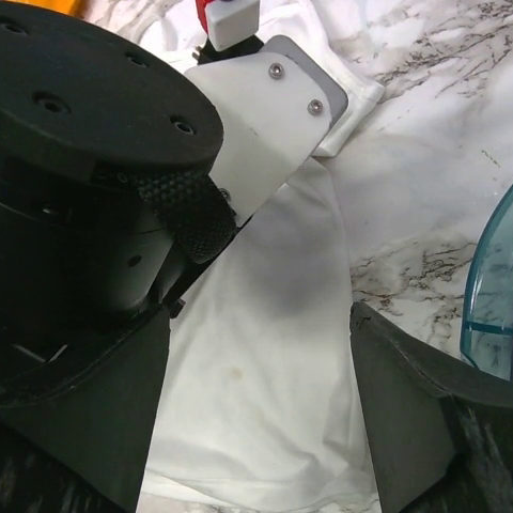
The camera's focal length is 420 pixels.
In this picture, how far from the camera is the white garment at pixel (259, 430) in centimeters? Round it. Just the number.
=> 28
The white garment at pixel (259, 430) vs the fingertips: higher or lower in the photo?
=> lower
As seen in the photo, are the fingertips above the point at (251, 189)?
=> no
